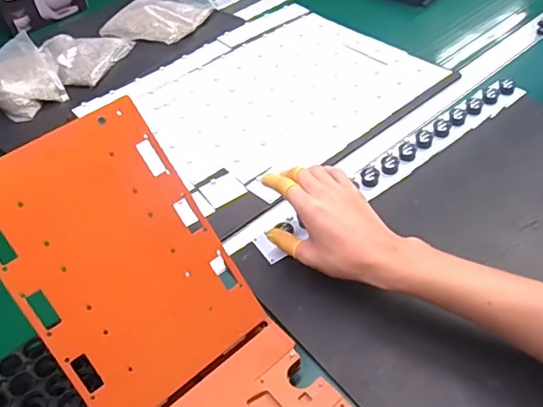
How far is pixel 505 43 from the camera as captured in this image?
0.835 metres

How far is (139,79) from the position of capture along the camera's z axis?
821mm

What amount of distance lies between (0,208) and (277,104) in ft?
1.498

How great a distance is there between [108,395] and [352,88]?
1.807 feet

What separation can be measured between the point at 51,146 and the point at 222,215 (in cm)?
25.3

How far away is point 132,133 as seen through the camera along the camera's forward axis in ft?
1.422

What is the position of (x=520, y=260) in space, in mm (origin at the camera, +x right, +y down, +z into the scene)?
(249, 56, 522)

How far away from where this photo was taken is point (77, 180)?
1.346 ft

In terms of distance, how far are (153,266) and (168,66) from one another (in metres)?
0.504

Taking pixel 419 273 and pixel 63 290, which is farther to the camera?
pixel 419 273

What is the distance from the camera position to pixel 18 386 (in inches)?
17.60

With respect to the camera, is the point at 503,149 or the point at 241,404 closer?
the point at 241,404

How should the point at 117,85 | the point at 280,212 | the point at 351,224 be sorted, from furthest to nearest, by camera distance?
1. the point at 117,85
2. the point at 280,212
3. the point at 351,224

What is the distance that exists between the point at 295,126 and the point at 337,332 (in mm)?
328

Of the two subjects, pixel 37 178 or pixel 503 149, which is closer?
pixel 37 178

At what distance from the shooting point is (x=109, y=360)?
0.407 metres

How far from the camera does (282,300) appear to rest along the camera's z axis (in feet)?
1.724

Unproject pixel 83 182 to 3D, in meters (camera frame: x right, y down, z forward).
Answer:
(-0.153, -0.018, 0.412)

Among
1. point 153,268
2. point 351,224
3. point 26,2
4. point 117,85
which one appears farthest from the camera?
point 26,2

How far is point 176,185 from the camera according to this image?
44.7cm

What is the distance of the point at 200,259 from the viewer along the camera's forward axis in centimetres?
44.7

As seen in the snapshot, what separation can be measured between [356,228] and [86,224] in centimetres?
24.1

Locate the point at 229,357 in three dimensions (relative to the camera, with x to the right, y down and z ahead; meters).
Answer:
(-0.038, 0.136, 0.457)
